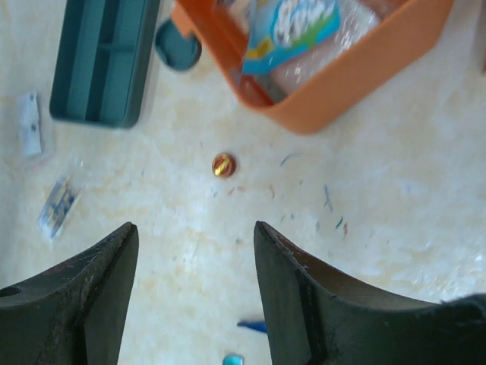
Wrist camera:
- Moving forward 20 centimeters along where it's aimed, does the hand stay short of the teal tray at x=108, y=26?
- yes
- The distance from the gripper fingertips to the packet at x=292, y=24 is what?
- about 20.8 centimeters
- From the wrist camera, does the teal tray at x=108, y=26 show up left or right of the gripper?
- left
